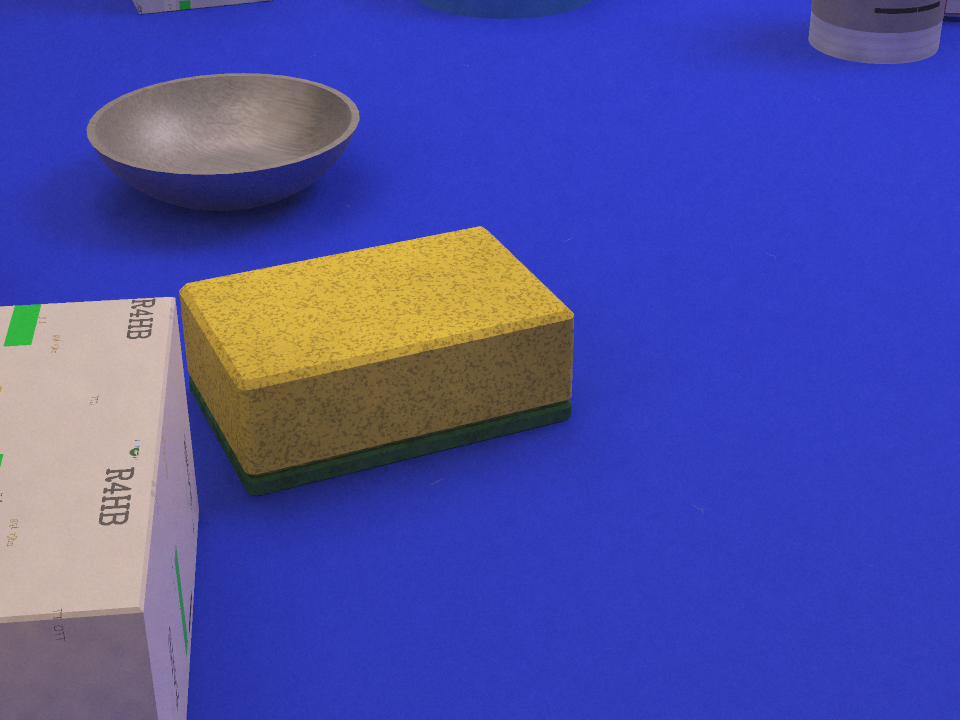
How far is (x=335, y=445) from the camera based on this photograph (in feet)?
1.478

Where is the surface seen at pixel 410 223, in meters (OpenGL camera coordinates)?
(-0.026, 0.051, -0.602)

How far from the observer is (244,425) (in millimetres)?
436

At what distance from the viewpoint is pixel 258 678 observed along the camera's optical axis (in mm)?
384

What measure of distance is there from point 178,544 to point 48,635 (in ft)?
0.255

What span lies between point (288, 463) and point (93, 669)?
145 mm

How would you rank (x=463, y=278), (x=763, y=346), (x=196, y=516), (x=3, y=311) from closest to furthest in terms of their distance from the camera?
(x=3, y=311) → (x=196, y=516) → (x=463, y=278) → (x=763, y=346)

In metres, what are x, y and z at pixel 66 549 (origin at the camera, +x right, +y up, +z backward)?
(-0.081, -0.037, -0.316)

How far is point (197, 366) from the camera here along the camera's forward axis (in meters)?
0.477

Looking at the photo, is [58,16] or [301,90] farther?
[58,16]

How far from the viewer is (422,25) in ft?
2.629

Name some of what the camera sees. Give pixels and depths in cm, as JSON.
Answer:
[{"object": "sponge", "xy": [375, 357], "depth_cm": 44.3}]

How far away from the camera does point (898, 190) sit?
2.056ft

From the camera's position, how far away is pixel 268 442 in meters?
0.441

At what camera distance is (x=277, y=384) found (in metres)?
0.433

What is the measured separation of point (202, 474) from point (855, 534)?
0.183 m

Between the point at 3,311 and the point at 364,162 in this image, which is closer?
the point at 3,311

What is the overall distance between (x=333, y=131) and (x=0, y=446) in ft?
1.026
